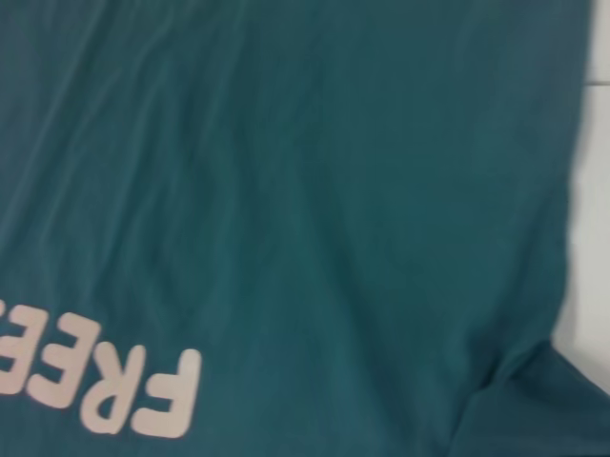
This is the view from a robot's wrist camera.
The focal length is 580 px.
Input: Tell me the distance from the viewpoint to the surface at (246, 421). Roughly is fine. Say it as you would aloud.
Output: thirty centimetres
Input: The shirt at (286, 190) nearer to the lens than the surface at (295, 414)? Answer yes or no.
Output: no
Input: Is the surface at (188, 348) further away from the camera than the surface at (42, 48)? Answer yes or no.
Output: no
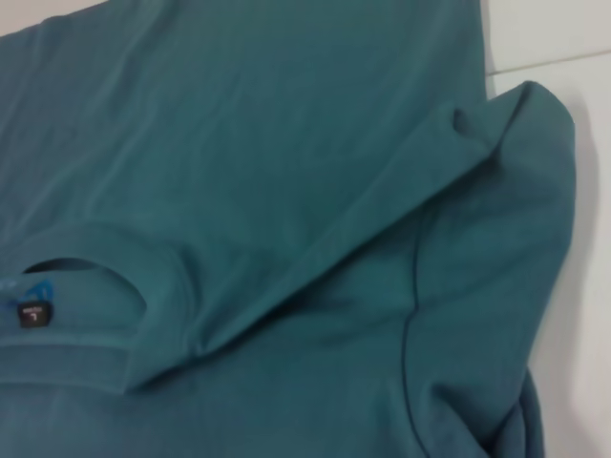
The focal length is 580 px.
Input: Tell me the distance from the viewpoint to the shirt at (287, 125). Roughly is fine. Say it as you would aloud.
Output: thirty-three centimetres
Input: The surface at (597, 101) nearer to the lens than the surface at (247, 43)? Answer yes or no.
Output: yes
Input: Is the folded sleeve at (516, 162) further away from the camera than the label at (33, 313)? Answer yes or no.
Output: no
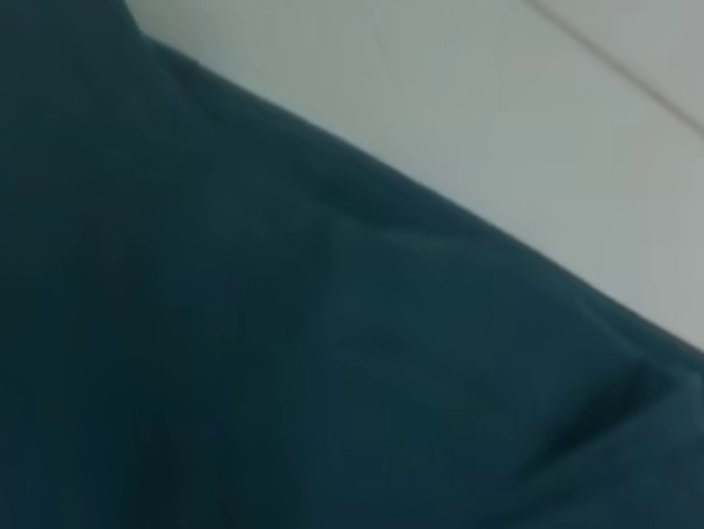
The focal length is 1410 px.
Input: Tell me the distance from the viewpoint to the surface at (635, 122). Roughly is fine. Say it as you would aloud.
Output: thirty-one centimetres
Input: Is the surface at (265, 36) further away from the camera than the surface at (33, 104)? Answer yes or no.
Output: yes
